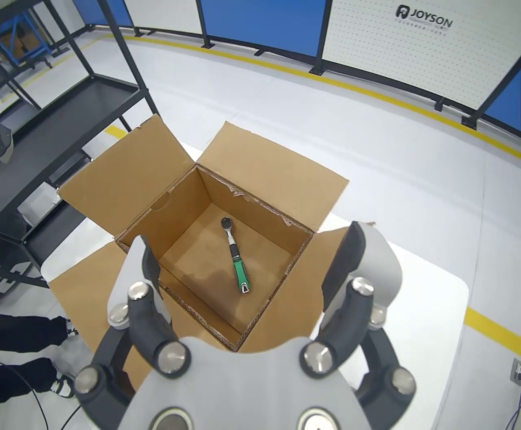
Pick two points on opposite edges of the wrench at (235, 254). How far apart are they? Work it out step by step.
Actual size: about 19.5 cm
Edges: (225, 217), (246, 293)
Apparent size = sqrt((246 - 225)^2 + (293 - 217)^2) = 79 px
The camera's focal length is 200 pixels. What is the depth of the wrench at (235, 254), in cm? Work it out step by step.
Depth = focal length * actual size / apparent size = 200 * 19.5 / 79 = 49.4 cm
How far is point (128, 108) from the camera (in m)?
0.685
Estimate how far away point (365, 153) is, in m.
1.491
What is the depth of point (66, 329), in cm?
88.9
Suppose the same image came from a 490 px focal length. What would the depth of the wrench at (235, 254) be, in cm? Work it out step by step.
Depth = focal length * actual size / apparent size = 490 * 19.5 / 79 = 120.9 cm
